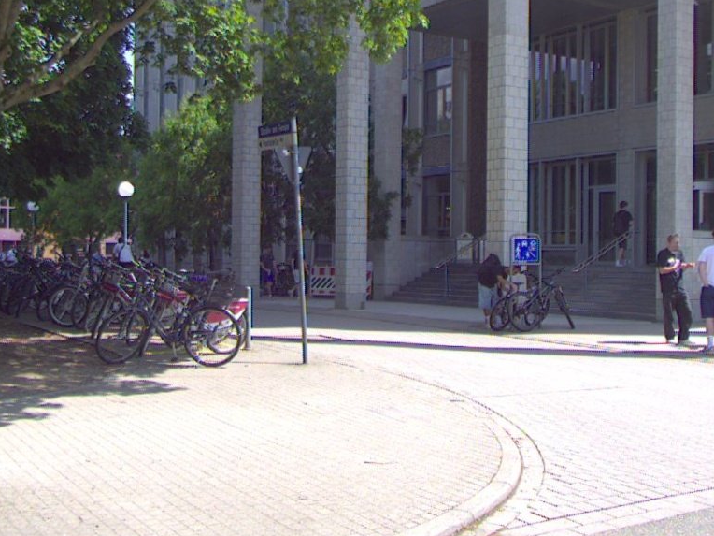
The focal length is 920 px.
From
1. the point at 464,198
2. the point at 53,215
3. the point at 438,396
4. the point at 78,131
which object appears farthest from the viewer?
the point at 53,215

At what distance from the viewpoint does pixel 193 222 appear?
112 feet

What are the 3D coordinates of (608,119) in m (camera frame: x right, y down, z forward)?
(7.91, -4.53, 29.89)

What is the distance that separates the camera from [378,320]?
18.1 metres

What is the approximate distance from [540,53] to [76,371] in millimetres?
25929

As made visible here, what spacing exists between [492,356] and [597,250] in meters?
19.8

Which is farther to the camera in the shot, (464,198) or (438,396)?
(464,198)

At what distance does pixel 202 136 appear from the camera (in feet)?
109

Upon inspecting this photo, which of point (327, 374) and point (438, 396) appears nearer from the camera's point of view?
point (438, 396)

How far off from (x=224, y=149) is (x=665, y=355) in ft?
69.4

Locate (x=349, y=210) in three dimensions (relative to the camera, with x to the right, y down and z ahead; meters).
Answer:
(-0.24, -1.41, 23.22)

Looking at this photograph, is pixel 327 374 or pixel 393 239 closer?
pixel 327 374

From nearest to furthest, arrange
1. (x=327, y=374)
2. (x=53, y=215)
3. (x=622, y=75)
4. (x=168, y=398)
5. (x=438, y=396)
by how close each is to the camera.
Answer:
(x=168, y=398) < (x=438, y=396) < (x=327, y=374) < (x=622, y=75) < (x=53, y=215)

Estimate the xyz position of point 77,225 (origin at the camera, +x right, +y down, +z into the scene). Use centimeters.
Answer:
(-1554, -224, 4975)

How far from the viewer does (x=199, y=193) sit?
36946mm

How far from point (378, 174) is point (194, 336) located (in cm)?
2045

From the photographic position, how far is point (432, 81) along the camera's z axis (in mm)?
37894

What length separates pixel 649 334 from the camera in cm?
1638

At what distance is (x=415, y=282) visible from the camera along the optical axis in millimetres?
30287

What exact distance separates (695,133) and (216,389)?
72.1ft

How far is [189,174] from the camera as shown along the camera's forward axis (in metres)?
34.9

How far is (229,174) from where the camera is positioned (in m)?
27.8

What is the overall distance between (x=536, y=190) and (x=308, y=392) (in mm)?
24643
